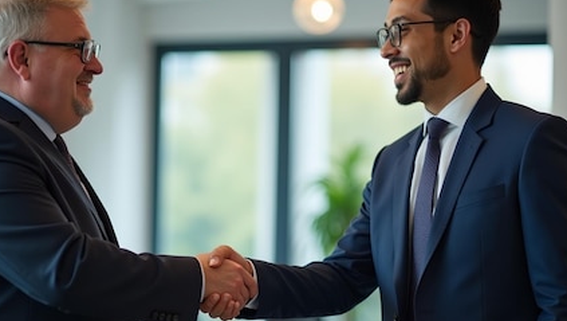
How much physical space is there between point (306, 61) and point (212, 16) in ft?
2.72

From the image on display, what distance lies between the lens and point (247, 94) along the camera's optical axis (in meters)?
9.76

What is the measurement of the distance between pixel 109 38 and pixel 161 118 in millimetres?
994

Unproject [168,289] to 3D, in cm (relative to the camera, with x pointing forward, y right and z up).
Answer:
(275, -27, -30)

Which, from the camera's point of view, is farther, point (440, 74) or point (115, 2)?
point (115, 2)

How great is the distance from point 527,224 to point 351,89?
6630mm

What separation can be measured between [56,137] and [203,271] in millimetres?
503

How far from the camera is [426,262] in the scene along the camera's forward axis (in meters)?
2.99

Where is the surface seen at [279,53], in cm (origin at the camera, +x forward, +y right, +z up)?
(951, -3, 85)

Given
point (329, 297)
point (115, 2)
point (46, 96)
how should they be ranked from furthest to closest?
point (115, 2) > point (329, 297) > point (46, 96)

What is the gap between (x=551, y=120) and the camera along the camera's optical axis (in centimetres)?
298

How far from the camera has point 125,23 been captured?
931 cm

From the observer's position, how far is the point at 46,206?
2.64 meters

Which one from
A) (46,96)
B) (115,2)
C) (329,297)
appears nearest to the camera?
(46,96)

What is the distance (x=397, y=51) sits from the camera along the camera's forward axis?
3236 millimetres

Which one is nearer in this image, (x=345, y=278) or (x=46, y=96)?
(x=46, y=96)

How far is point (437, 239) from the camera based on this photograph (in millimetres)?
2987

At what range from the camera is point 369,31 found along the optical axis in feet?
29.7

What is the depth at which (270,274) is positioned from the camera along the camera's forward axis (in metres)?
3.42

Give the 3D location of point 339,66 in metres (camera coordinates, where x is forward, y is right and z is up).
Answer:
(9.48, 0.44, 0.74)

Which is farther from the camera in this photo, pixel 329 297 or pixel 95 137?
pixel 95 137

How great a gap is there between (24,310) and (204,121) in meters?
7.24

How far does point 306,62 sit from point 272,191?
3.50 feet
